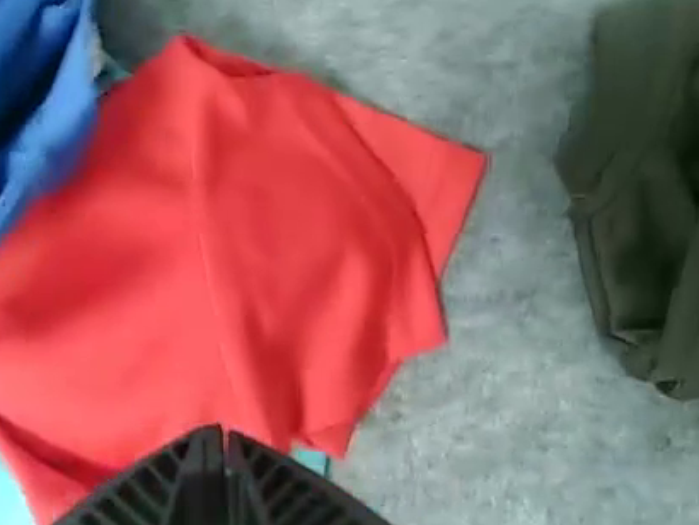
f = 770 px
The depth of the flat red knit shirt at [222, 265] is twenty-one centimetres.
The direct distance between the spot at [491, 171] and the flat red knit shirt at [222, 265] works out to ten centimetres.
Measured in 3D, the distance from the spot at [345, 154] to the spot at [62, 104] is nine centimetres.
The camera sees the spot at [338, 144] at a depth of twenty-five centimetres.
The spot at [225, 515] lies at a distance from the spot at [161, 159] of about thirteen centimetres.
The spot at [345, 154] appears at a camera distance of twenty-five centimetres.
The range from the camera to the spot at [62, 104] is nineteen centimetres.
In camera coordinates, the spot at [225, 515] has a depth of twelve centimetres.
